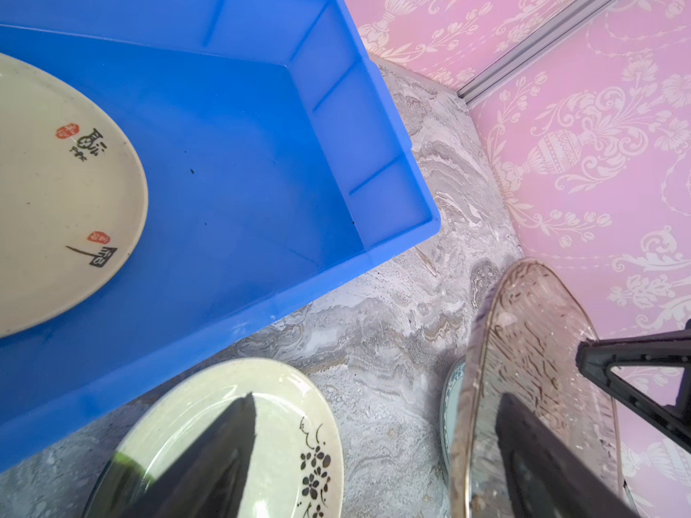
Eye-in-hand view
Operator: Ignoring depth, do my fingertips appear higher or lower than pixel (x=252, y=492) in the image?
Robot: In the image, the fingertips appear higher than pixel (x=252, y=492).
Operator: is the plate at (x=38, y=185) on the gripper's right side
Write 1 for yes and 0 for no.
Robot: 0
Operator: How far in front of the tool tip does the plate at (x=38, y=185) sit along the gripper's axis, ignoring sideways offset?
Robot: 109 millimetres along the approach axis.
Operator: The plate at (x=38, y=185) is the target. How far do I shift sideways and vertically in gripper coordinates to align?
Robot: It's 192 millimetres left and 28 millimetres up in the gripper's frame.
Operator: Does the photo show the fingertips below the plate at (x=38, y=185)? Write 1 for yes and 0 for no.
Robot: 1.
